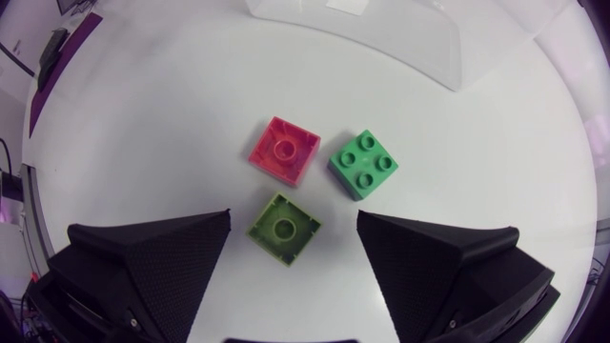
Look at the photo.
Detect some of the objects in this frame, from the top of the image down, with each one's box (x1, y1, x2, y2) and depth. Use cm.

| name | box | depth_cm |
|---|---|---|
| red toy block | [249, 117, 320, 187] | 13.1 |
| bright green toy block | [328, 130, 398, 201] | 12.3 |
| bright green toy block | [247, 192, 321, 267] | 11.7 |

